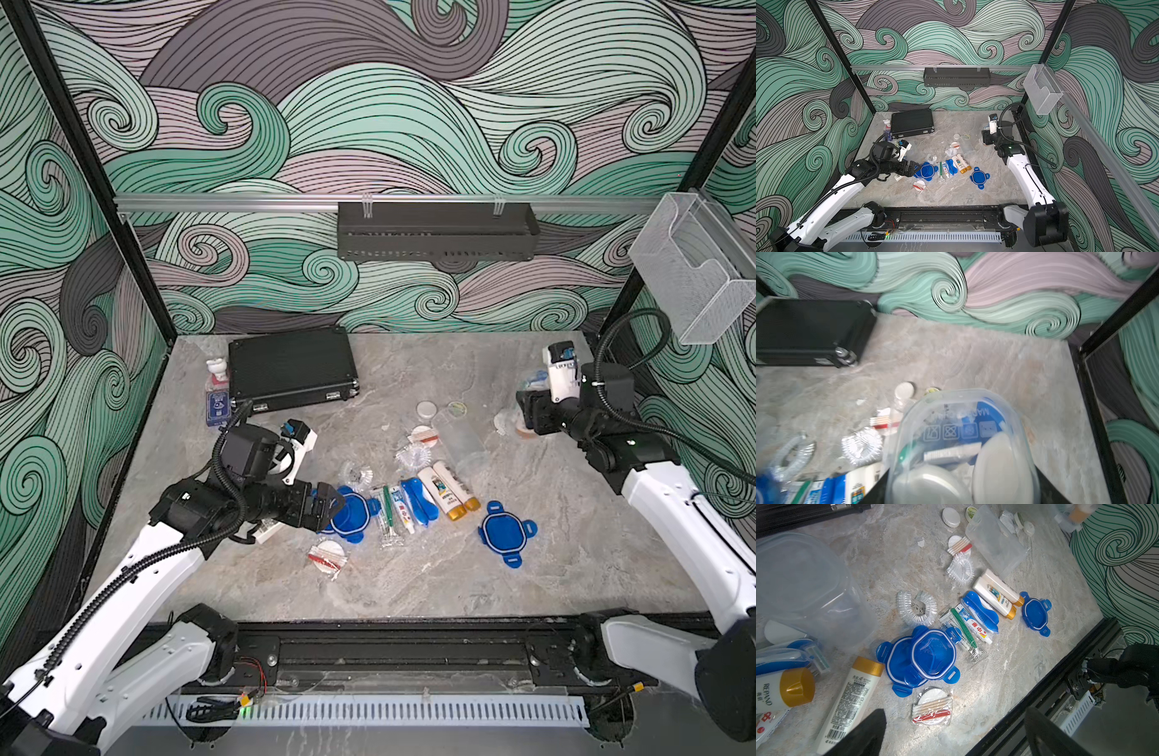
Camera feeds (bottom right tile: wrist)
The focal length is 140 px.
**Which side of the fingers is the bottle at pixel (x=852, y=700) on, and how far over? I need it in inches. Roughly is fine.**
left 6 inches

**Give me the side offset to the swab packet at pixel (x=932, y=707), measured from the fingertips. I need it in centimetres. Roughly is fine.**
left 4 centimetres

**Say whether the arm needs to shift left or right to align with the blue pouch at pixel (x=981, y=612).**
right

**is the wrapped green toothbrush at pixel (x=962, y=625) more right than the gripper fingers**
yes

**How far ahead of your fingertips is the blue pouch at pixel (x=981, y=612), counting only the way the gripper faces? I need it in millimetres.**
244 millimetres

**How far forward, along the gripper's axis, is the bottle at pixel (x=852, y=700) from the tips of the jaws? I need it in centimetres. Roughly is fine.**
7 centimetres

